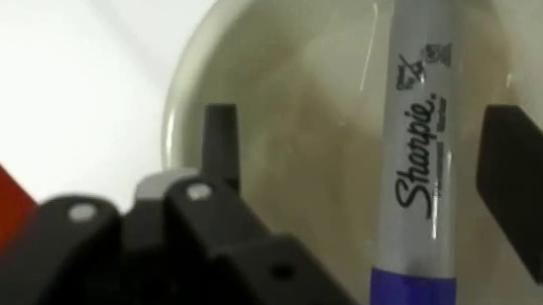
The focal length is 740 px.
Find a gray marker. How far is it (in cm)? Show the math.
Location: (412, 277)
Edge pixels: (383, 129), (454, 131)
Size in the image = sqrt((454 - 383)^2 + (131 - 129)^2) = 71 px
Physical size: about 1.8 cm
Depth = focal length * physical size / size in the image = 740 * 1.8 / 71 = 18.8 cm
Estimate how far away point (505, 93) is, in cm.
23.0
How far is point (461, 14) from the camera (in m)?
0.210
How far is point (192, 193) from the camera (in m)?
0.122
